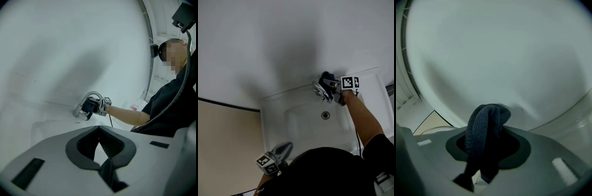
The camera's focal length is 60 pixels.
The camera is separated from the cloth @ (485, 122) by 0.078 m.
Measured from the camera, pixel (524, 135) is 0.075 m away.
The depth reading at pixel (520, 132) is 0.082 m.
